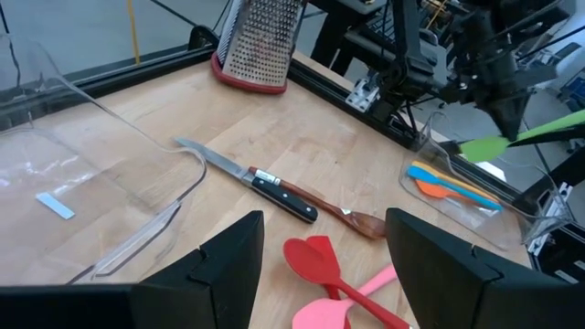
Q1. If I crop the image to keep only what lies right of the gripper, will the black-handled serrated knife located at <271, 191> still be in the crop?
A1. No.

Q2. Which edge of the image, right or left, is the gripper closer to than the black-handled serrated knife located at <271, 191> is?
A2. Right.

Q3. If pixels are streamed from the bottom row upward, does the pink spatula located at <322, 315> arrive before the black-handled serrated knife located at <271, 191>?
A3. Yes.

